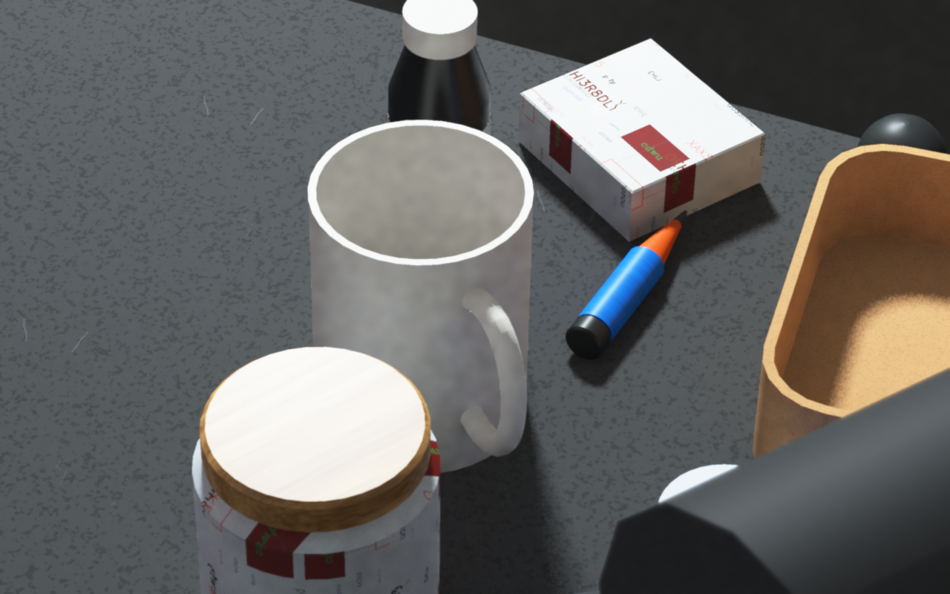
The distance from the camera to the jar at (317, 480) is 0.98 m.
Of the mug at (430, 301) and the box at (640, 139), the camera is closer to the mug.
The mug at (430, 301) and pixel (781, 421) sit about 0.15 m from each other.
